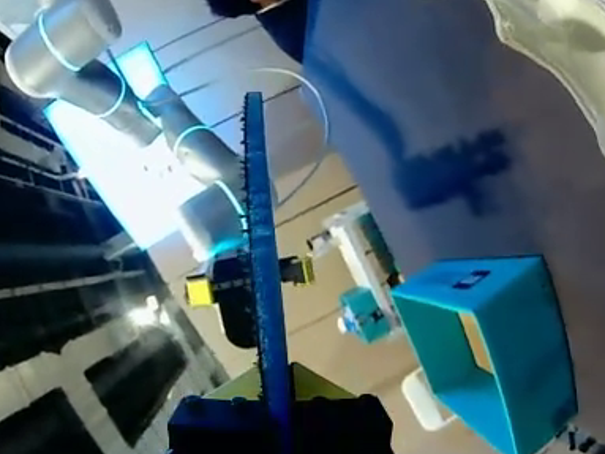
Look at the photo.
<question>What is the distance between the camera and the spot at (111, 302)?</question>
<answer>approx. 16 ft</answer>
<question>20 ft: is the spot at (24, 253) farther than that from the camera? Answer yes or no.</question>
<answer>no</answer>
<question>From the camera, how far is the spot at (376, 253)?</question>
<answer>approx. 7 ft</answer>
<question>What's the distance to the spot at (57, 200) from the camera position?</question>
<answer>approx. 15 ft</answer>
